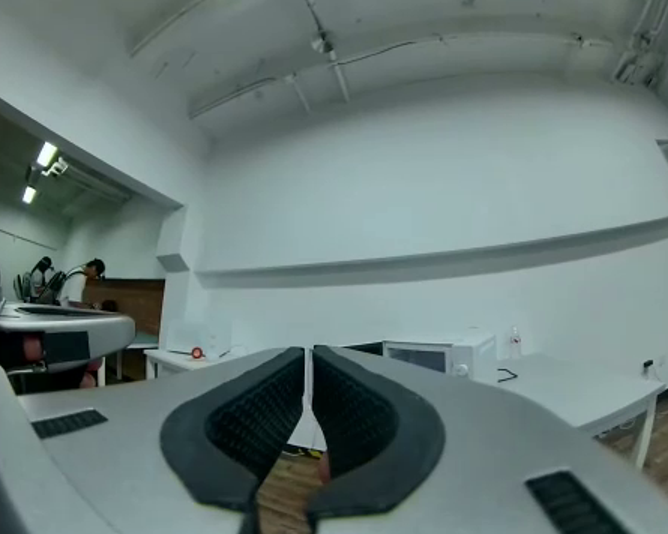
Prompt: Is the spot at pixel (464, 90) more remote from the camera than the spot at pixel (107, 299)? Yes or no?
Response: No.

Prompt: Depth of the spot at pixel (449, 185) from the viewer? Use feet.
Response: 5ft.

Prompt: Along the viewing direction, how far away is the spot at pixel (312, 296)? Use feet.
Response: 6ft.

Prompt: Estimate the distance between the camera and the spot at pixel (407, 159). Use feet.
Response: 5ft.

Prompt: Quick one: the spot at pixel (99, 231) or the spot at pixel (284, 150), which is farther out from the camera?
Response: The spot at pixel (99, 231).

